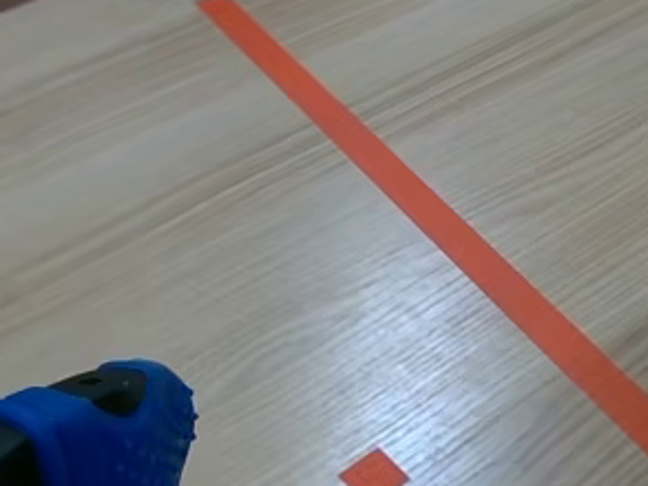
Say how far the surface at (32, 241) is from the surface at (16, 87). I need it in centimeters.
12.0 centimeters

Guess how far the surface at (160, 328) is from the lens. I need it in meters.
0.397 meters

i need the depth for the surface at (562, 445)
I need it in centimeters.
33.2 centimeters

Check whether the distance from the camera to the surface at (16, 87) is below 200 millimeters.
nope

